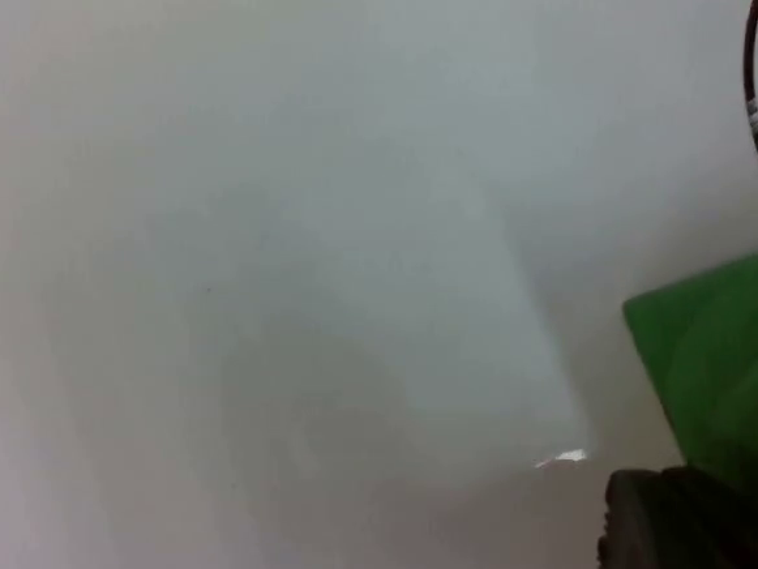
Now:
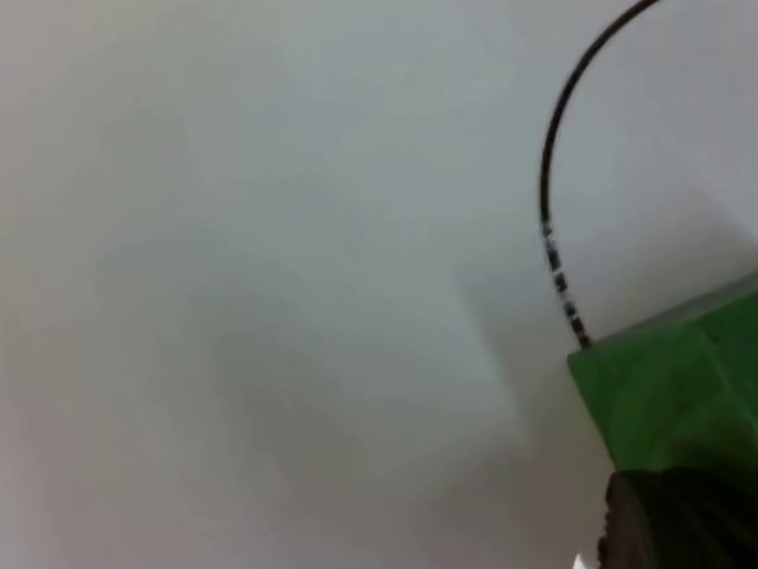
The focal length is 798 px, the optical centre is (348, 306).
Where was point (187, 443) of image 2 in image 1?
[363, 329]
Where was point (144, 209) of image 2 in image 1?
[324, 90]
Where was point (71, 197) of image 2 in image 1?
[251, 74]
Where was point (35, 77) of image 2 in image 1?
out of view
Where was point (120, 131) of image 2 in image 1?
[302, 9]
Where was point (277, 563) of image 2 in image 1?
[453, 456]
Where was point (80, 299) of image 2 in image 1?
[258, 178]
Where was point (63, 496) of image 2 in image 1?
[239, 373]
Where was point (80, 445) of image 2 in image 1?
[256, 324]
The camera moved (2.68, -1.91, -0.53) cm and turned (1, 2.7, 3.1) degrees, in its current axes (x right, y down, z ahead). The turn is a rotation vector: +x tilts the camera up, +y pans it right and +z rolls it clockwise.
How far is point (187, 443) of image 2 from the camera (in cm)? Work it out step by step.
Same point in image 1: (363, 329)
Lens distortion: small
With the camera's turn undone = (363, 329) rotated by (-1, -2.7, -3.1) degrees = (327, 343)
Shift in x = 327 - 187 = 140 px
Pixels from centre = 327 - 348 = -21 px
Depth = (focal length · move right - pixels from centre · move ahead) / shift = (798 · 2.68 - (-21) · (-0.53)) / 140 = (2138.64 - 11.13) / 140 = 2127.51 / 140 = 15.2 cm
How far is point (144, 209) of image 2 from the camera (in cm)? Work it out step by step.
Same point in image 1: (324, 90)
Lens distortion: small
With the camera's turn undone = (324, 90) rotated by (-1, -2.7, -3.1) degrees = (275, 107)
Shift in x = 275 - 144 = 131 px
Pixels from centre = 275 - 348 = -73 px
Depth = (focal length · move right - pixels from centre · move ahead) / shift = (798 · 2.68 - (-73) · (-0.53)) / 131 = (2138.64 - 38.69) / 131 = 2099.95 / 131 = 16.0 cm
